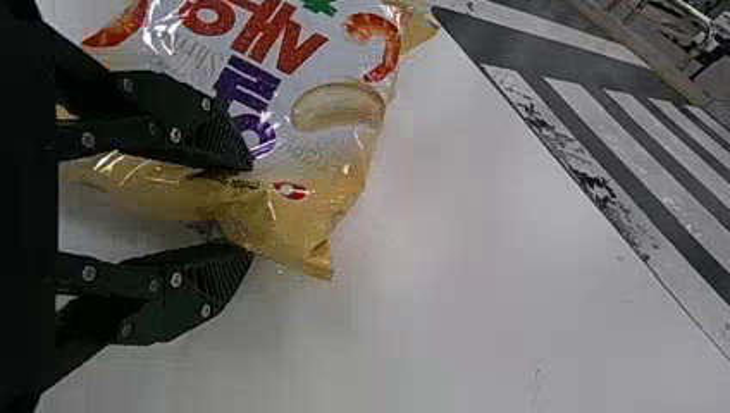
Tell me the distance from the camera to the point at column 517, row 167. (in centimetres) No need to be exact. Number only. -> 39
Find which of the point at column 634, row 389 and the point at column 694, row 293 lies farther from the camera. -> point at column 694, row 293
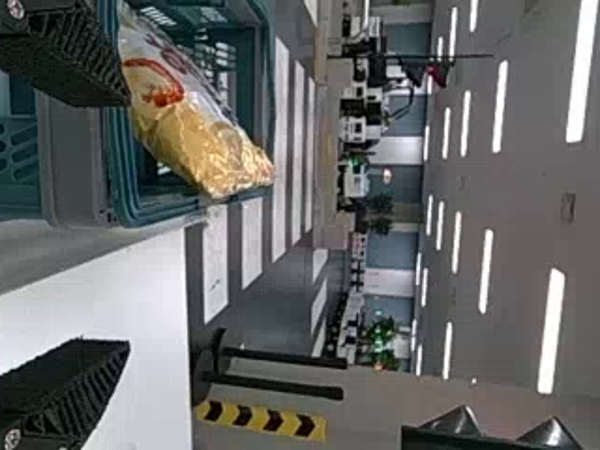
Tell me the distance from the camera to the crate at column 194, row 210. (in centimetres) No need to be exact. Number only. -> 29
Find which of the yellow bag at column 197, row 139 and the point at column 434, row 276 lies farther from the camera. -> point at column 434, row 276
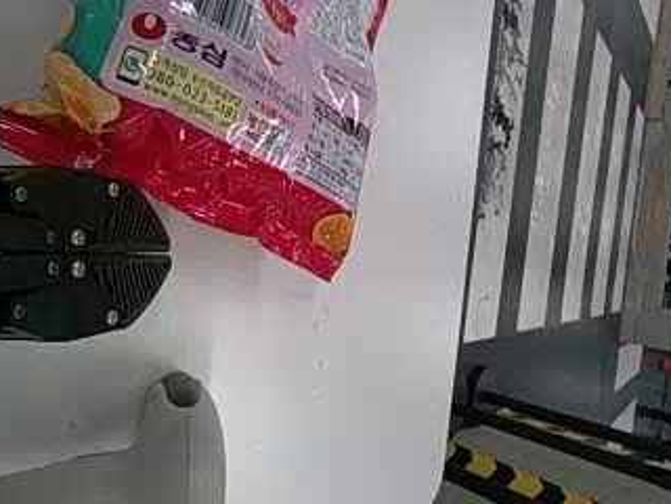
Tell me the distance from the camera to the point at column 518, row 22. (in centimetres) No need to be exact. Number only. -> 242
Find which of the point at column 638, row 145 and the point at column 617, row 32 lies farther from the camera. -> point at column 638, row 145
